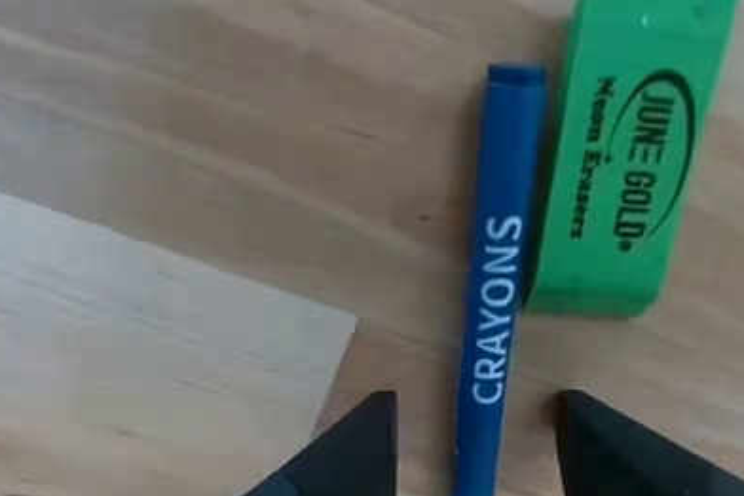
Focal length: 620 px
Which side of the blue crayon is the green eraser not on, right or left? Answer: left
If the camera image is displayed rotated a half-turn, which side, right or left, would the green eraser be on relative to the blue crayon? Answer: left
